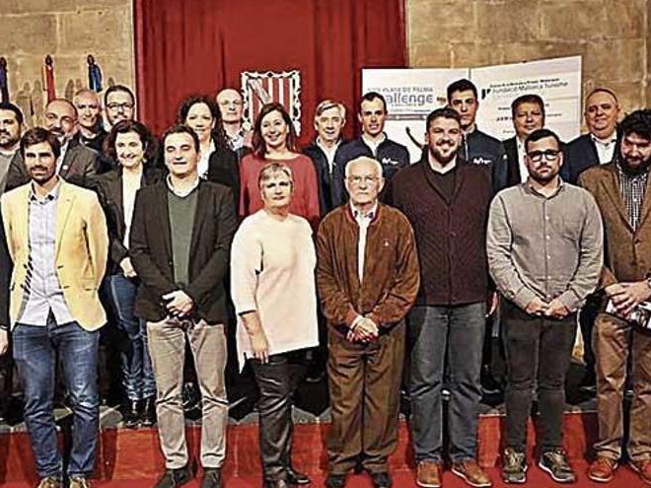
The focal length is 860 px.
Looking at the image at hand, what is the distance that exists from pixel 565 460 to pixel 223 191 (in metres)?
1.94

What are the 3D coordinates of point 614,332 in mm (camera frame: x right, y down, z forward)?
(1264, 389, 3845)

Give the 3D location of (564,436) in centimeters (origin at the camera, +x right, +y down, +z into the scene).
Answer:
(115, 93, 421)

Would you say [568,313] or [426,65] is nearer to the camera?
[568,313]

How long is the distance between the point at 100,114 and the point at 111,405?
5.10ft

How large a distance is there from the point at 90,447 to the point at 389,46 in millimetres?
3920

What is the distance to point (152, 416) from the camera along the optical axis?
4068mm

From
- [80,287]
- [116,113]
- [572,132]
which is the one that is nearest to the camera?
[80,287]

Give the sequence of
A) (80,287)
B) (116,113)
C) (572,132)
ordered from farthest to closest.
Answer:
(572,132), (116,113), (80,287)

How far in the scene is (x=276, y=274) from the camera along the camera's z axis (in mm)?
3576

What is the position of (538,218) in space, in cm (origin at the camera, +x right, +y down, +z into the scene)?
(90, -11, 370)

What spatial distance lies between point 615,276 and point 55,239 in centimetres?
242

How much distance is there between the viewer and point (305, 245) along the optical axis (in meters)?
3.65

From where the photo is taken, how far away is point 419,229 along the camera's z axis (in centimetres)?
374

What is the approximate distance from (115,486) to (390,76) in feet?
11.1

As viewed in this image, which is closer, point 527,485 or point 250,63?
point 527,485

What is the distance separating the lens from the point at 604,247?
3.87m

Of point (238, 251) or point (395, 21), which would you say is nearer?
point (238, 251)

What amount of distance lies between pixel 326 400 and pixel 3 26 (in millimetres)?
4005

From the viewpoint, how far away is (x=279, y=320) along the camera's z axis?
3604 mm

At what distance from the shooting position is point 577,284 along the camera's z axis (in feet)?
12.2

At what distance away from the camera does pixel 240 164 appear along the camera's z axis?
413 cm

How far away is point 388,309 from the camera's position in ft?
11.8
